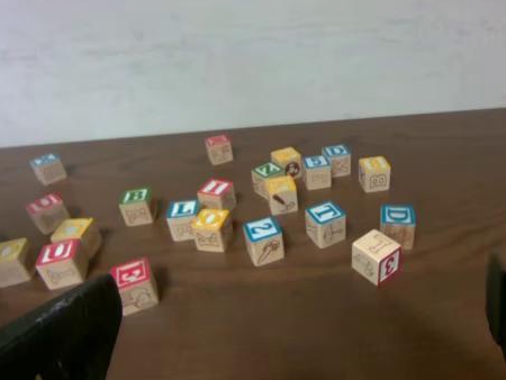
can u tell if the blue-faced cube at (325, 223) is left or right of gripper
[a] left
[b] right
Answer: b
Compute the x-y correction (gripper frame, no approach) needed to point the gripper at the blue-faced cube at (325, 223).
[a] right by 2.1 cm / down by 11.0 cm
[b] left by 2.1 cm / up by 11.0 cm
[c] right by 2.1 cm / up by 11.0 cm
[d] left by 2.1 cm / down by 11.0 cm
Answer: a
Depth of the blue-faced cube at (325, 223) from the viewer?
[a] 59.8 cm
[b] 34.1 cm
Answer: b
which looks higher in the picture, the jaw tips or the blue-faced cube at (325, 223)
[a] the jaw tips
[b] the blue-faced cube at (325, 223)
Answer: b
